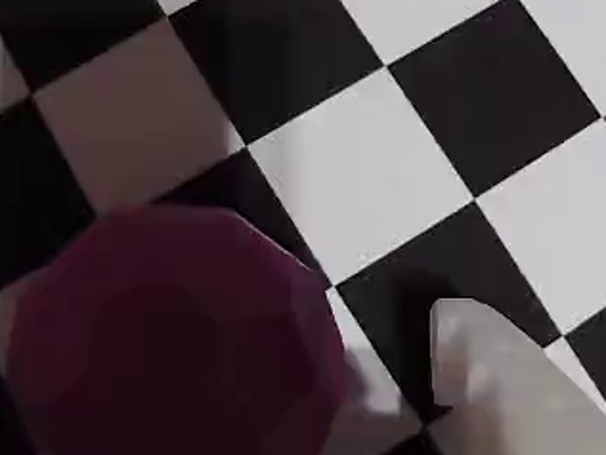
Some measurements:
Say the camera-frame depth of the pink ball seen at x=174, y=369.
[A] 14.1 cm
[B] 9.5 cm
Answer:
[B]
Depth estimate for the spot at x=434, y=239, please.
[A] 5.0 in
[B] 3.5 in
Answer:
[A]
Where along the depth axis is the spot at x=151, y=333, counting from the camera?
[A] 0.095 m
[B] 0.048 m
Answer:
[A]
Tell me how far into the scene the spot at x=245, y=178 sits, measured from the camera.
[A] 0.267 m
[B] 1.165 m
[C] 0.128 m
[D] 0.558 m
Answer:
[C]
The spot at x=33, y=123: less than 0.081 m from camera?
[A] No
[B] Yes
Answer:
[A]
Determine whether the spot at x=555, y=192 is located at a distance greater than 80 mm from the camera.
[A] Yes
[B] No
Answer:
[A]
